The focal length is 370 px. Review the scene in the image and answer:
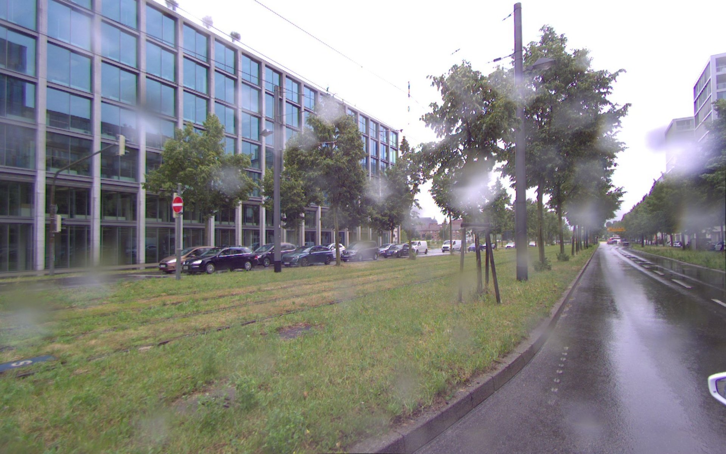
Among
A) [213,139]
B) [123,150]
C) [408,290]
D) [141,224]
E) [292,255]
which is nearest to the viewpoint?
[408,290]

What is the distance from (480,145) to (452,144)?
646mm

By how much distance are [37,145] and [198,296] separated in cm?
2950

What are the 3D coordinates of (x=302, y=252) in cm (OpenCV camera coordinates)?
(-443, 155, 2599)

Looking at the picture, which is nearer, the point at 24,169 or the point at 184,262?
the point at 184,262

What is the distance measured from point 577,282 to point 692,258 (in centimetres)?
2083

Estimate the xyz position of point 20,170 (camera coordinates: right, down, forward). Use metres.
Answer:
(-25.89, -4.25, 27.93)

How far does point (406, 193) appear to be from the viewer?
30333mm

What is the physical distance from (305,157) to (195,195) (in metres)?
11.5

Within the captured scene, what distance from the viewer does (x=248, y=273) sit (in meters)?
15.4

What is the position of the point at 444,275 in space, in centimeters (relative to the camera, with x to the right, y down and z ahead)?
(293, 165, 1386)

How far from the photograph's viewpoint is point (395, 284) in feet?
38.5

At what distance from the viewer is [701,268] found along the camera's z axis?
914 inches

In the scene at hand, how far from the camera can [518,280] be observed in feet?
35.1

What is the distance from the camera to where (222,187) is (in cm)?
3107

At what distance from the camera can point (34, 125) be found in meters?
28.6

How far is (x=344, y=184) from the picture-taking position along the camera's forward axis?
22.5m

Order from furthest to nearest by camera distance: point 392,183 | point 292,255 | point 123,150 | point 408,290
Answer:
point 392,183, point 292,255, point 123,150, point 408,290

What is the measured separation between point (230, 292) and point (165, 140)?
2109 cm

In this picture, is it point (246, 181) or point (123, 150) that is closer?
point (123, 150)

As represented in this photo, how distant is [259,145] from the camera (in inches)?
1886

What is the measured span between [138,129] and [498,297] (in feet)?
125

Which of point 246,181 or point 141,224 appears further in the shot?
point 141,224
